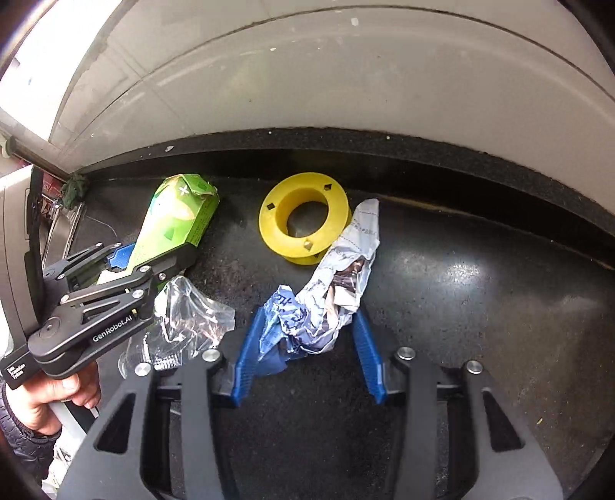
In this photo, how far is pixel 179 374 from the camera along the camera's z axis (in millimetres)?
68

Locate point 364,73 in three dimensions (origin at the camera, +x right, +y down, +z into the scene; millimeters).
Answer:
(25, -80, 82)

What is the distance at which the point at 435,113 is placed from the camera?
0.088m

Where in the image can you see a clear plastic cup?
(185,323)

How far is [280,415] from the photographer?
0.415 feet

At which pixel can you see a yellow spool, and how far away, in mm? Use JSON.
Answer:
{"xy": [304, 223], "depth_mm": 160}

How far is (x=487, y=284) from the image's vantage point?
0.114 metres

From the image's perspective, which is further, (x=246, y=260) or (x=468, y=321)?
(x=246, y=260)

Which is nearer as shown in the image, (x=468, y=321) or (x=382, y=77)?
(x=382, y=77)

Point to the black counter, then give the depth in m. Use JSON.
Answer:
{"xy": [481, 308], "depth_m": 0.112}

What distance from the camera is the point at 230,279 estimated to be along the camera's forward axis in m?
0.165

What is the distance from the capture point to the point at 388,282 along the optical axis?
0.438 ft

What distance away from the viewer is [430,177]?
0.379 ft

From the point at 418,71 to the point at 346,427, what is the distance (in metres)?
0.189

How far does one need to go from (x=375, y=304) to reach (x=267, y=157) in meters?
0.117

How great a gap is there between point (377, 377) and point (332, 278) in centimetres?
5.9

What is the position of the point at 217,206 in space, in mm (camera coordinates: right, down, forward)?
(-77, -38, 185)

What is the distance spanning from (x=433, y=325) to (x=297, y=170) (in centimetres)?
13.2

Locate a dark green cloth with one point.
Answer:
[75,189]

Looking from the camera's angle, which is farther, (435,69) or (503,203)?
(503,203)

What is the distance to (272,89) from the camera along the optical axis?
0.106m

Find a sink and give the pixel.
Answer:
(58, 215)
